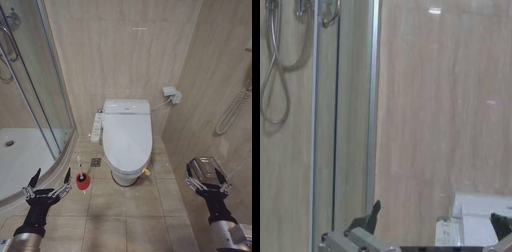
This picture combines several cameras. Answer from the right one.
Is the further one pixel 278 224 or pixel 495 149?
pixel 278 224

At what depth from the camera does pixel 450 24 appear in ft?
3.542

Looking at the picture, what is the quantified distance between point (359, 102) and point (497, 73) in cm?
62.7

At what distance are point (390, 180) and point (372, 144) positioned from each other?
15.0cm

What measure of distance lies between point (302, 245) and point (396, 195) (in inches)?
19.21

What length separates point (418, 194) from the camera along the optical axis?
1.055 metres

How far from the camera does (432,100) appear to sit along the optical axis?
1073 millimetres

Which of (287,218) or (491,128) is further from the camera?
(287,218)

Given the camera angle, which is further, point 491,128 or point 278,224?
point 278,224

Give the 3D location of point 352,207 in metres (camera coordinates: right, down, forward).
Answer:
(-0.140, 0.263, 1.024)

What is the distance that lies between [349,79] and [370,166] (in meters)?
0.358

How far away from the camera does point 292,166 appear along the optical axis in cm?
120.2

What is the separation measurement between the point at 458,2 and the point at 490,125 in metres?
0.453

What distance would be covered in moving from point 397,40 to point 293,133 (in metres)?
0.590

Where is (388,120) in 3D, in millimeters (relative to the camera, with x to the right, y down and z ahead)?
(12, -18, 1102)

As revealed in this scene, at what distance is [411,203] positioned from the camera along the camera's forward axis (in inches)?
41.65

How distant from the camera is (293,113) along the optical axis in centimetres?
120.8

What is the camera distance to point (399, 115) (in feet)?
3.594

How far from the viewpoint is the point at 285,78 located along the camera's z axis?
1.213m

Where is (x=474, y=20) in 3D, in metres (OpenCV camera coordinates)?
(0.407, -0.368, 1.059)

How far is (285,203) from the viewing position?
1201 millimetres
